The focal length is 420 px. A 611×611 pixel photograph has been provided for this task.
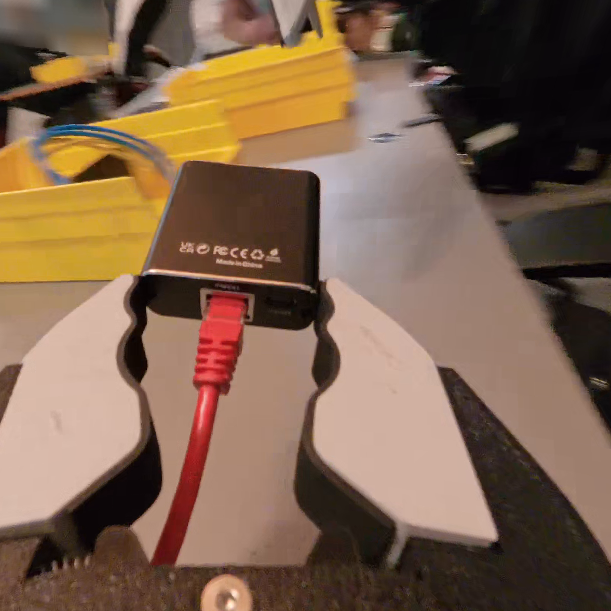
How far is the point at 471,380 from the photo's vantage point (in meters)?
0.247

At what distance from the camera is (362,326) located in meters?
0.106

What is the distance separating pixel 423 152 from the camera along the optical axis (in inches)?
20.44

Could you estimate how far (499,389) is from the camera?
242 mm

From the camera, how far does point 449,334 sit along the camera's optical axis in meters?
0.277

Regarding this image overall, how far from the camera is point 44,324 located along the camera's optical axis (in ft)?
1.112

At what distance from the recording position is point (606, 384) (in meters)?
0.286

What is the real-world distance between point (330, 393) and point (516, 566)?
37 mm

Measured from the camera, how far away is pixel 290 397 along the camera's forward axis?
0.249m

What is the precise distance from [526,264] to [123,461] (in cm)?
37.3

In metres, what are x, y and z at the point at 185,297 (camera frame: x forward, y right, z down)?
(0.121, -0.037, -0.002)

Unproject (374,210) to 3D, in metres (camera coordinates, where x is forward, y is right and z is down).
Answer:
(0.422, 0.060, -0.090)

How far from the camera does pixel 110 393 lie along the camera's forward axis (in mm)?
76

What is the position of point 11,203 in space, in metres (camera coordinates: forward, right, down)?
(0.326, -0.256, -0.089)
